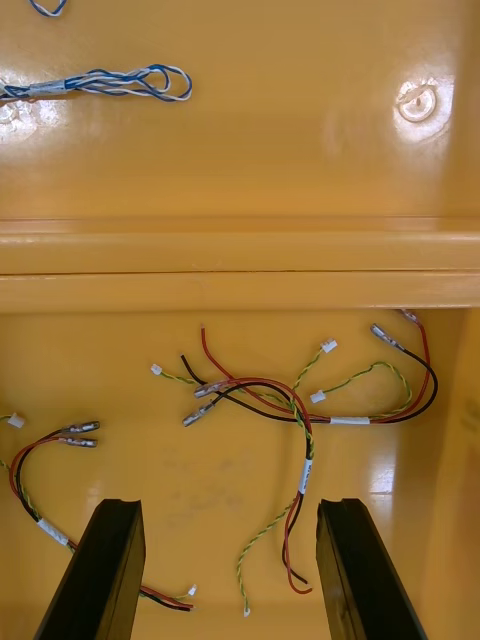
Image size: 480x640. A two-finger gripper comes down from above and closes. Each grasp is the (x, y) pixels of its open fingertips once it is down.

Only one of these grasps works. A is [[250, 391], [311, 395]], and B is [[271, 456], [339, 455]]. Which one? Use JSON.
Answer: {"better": "B", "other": "slips"}

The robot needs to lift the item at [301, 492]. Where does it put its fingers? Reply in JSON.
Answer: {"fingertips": [[281, 459], [328, 457]]}

